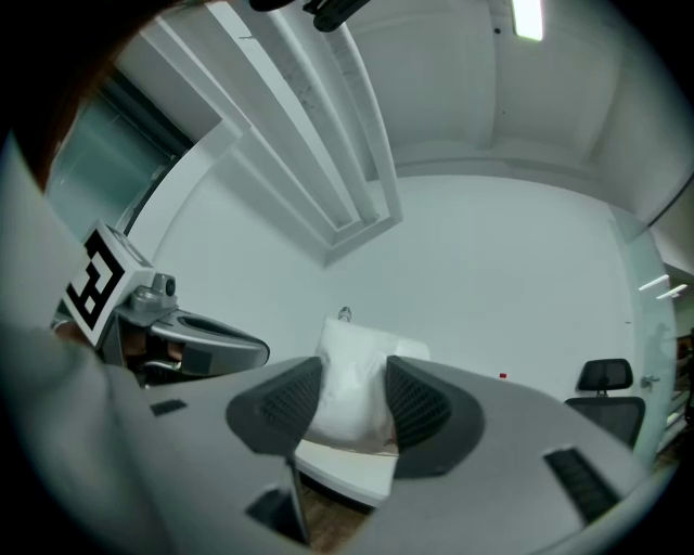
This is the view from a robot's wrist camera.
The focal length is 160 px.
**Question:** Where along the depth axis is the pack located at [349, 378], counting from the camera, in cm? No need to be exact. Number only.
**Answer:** 11

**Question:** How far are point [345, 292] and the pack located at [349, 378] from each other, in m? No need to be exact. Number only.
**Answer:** 0.97

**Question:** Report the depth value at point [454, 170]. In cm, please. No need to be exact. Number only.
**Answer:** 124

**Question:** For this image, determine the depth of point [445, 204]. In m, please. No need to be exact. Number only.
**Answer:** 1.02

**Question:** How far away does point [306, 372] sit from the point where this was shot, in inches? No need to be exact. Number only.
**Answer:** 4

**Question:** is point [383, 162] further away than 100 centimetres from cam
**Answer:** no

